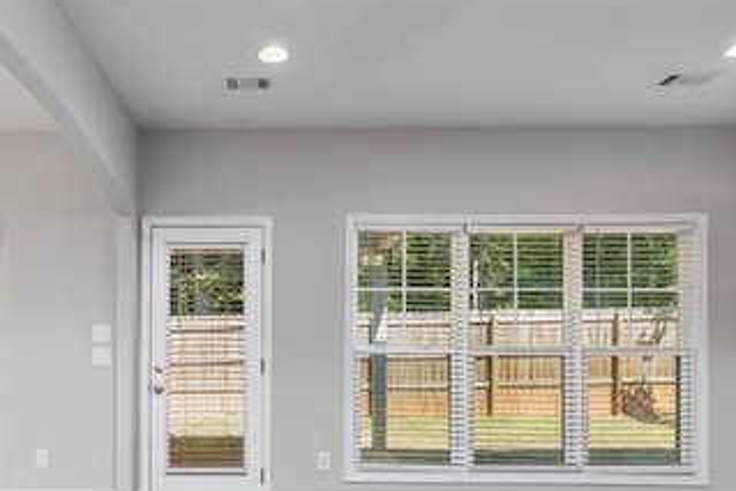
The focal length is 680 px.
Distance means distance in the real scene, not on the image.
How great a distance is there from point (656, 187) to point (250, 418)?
3315 mm

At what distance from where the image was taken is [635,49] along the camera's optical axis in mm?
4013

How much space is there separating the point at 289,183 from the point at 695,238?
2.90m

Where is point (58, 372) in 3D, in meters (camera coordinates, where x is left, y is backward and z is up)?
(2.25, -4.57, -0.92)

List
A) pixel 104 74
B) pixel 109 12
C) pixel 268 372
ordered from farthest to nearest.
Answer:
pixel 268 372 > pixel 104 74 > pixel 109 12

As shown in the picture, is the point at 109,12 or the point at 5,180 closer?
the point at 109,12

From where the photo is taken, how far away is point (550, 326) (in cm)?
513

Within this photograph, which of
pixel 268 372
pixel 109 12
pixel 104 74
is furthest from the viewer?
pixel 268 372

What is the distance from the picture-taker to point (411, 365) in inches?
194

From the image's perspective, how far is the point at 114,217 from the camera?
4.76 m

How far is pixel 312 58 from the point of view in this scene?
3845mm

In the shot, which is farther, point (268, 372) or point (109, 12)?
point (268, 372)

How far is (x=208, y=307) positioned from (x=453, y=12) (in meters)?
2.53

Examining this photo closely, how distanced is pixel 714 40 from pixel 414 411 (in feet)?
9.13

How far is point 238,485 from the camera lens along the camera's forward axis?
4600 mm

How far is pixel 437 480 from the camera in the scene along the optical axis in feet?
15.7

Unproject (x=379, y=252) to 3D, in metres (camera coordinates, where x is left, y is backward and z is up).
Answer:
(-0.05, -5.04, -0.07)

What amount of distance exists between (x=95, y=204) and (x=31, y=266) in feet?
2.17

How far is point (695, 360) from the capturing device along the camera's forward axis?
16.9ft

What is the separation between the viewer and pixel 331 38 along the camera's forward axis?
362cm

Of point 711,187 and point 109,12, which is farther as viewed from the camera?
point 711,187

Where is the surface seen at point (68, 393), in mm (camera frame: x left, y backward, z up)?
(2180, -4553, -1066)

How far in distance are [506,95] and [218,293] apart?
2.31m
